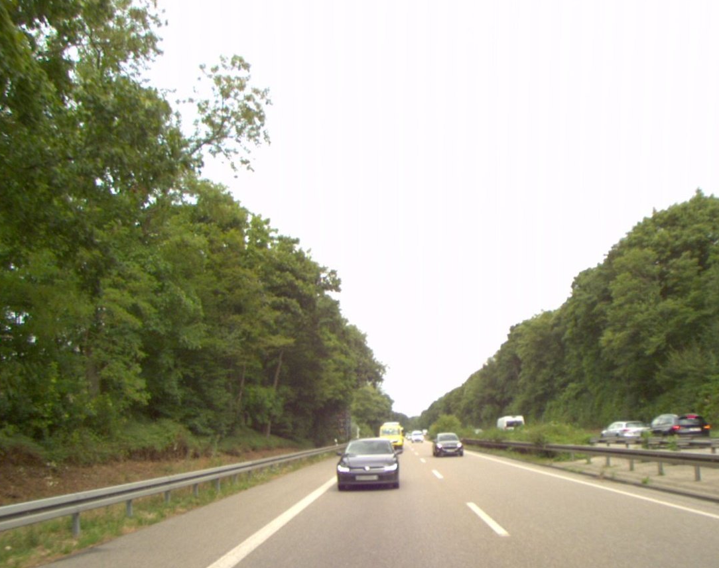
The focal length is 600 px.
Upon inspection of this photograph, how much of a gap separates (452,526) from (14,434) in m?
11.8

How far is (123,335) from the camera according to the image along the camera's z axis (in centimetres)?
2214

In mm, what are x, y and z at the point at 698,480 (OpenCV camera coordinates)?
(7936, 4474, 13096)

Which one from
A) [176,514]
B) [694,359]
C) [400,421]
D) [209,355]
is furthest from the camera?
[400,421]

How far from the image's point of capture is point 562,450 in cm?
2289

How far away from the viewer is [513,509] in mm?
11350

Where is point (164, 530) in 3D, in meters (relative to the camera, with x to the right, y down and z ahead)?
(-3.60, 4.47, 10.50)

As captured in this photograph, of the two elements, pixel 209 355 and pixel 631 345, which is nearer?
pixel 209 355

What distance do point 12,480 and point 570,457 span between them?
1993 centimetres

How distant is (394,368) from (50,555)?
230 ft

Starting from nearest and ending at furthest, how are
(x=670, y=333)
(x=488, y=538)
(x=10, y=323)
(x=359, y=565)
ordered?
1. (x=359, y=565)
2. (x=488, y=538)
3. (x=10, y=323)
4. (x=670, y=333)

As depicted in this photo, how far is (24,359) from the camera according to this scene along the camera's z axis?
16.7 meters

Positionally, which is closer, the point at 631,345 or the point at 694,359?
the point at 694,359

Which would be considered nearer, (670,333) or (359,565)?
(359,565)

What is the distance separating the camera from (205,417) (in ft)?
92.7

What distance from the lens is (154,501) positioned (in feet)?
45.8

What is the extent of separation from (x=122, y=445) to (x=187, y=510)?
25.9 feet

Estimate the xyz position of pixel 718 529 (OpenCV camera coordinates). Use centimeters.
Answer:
(548, 365, 836)

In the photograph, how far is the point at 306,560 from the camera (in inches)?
294

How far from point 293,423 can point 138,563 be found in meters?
42.2

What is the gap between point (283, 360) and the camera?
144 ft

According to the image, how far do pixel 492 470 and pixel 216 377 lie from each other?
15.4m

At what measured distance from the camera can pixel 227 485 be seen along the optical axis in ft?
57.9
